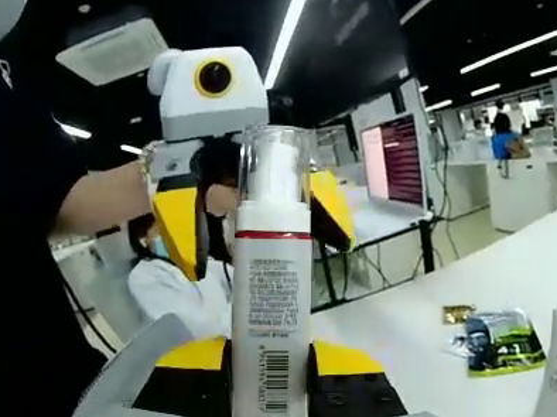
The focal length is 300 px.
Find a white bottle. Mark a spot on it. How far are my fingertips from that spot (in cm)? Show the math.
Where the fingertips would meet: pixel (300, 325), depth ~ 12.8 cm
White bottle: pixel (272, 289), depth ~ 10.0 cm
Forward = object depth - fingertip depth = 10.0 - 12.8 = -2.8 cm
Right of the fingertips ~ -1.2 cm
Down from the fingertips ~ -2.6 cm
Straight-line distance = sqrt(forward**2 + right**2 + down**2) = sqrt((-2.8)**2 + (-1.2)**2 + (-2.6)**2) = 4.0 cm
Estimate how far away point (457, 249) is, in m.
2.459
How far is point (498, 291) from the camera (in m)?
0.439
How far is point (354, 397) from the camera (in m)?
0.069
